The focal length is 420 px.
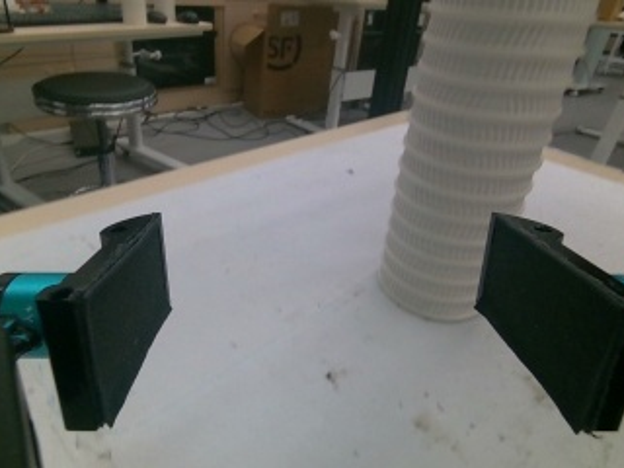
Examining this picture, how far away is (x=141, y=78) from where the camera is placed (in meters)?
1.206

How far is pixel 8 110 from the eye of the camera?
70.00 inches

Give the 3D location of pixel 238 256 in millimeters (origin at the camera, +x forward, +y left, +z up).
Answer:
(317, 56, -17)

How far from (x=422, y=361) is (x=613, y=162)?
294.7 centimetres

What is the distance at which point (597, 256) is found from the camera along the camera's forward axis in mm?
375

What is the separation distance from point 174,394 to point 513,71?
0.750ft

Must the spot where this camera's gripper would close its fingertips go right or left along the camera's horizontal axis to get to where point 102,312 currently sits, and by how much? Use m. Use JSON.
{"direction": "left", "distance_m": 0.039}

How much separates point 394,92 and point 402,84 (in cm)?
3.6

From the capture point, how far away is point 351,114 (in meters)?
2.669

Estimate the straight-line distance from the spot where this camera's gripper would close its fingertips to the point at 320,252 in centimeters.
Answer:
22.0

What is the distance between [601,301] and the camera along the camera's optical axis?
7.1 centimetres

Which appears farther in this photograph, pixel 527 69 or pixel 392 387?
pixel 392 387

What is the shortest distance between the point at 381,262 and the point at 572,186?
1.090 ft

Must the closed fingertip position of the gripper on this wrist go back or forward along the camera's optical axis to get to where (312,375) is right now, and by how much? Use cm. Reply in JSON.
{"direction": "forward", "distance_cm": 11.8}

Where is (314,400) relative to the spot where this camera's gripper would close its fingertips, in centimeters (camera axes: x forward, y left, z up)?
(10.4, 0.2, -7.8)

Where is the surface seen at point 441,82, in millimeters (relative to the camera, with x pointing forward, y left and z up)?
(226, -68, 79)

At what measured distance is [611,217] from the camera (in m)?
0.447

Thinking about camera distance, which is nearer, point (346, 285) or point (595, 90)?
point (346, 285)

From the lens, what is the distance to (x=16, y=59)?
171.2cm

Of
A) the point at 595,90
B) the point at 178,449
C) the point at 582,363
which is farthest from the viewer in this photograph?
the point at 595,90

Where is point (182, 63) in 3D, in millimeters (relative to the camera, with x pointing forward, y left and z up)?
(2561, 803, 1053)

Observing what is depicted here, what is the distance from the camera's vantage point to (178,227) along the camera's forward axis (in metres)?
0.343

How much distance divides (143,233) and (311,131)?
247.8 cm

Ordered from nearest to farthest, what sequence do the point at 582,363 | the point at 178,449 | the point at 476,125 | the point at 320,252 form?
the point at 582,363
the point at 178,449
the point at 476,125
the point at 320,252

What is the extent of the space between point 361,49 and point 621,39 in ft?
10.970

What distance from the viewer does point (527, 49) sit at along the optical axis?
0.198m
